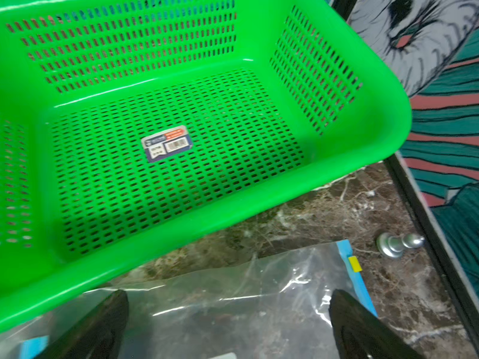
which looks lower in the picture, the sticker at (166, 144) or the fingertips The fingertips.
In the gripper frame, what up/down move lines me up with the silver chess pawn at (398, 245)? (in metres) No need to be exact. Down by 0.07m.
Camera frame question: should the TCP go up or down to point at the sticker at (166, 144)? Up.
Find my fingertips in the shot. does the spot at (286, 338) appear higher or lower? Lower.
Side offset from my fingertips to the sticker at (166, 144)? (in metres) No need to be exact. Left by 0.08m.
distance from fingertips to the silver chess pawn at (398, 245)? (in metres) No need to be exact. 0.23m.
